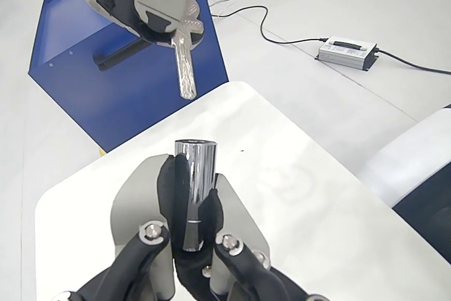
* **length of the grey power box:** 11.4 inches
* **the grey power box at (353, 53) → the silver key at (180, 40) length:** 60.2 inches
